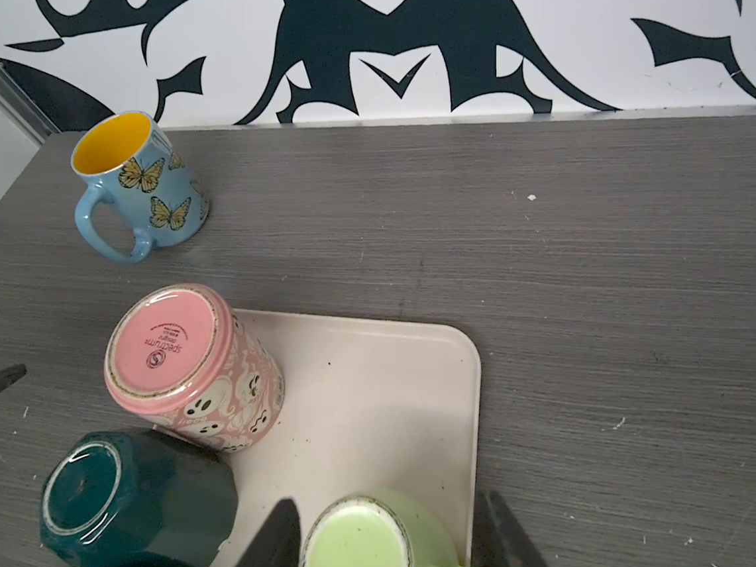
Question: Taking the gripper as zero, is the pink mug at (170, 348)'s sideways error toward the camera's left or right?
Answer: left

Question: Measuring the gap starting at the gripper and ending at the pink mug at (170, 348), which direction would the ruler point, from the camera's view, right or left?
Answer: left

